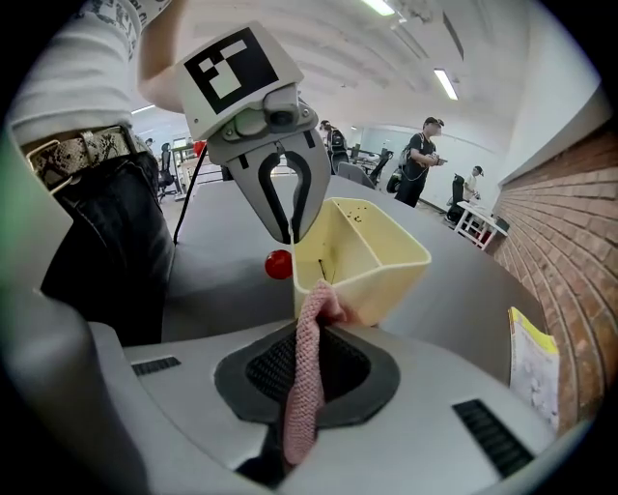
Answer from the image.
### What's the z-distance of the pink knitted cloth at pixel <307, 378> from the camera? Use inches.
About 2.8 inches

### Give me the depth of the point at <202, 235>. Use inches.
About 10.4 inches

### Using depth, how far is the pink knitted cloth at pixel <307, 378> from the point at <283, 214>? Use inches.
About 5.5 inches

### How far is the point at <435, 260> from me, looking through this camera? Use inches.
About 10.6 inches

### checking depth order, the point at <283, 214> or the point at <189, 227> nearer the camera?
The point at <283, 214>

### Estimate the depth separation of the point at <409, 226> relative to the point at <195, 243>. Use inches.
About 6.0 inches

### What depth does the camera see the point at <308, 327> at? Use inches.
About 3.2 inches

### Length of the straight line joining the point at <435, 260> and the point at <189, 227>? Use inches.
About 22.3 inches

